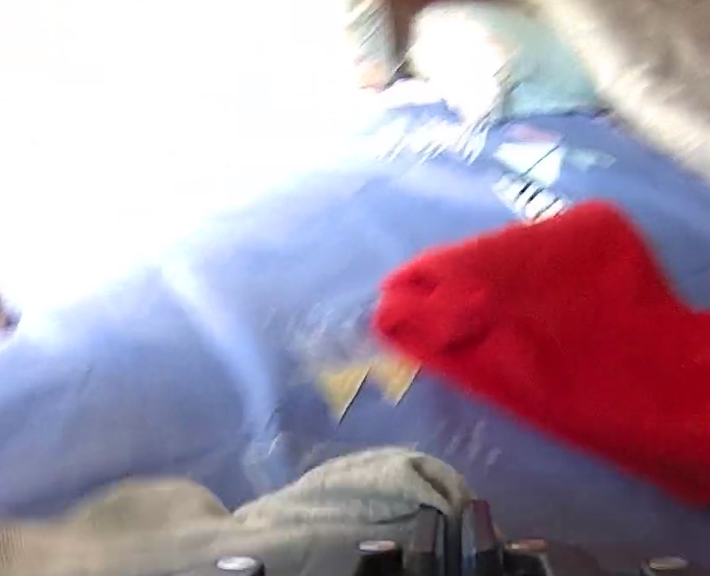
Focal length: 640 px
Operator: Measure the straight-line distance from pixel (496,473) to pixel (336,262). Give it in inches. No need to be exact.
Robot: 9 inches.
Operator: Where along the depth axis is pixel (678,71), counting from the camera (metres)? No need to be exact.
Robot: 0.85 metres.
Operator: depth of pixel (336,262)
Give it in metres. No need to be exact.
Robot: 0.48 metres.
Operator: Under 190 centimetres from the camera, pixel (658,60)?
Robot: Yes.
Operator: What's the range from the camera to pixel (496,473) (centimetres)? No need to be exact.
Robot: 31 centimetres.
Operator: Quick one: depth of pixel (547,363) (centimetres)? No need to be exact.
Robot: 33 centimetres.
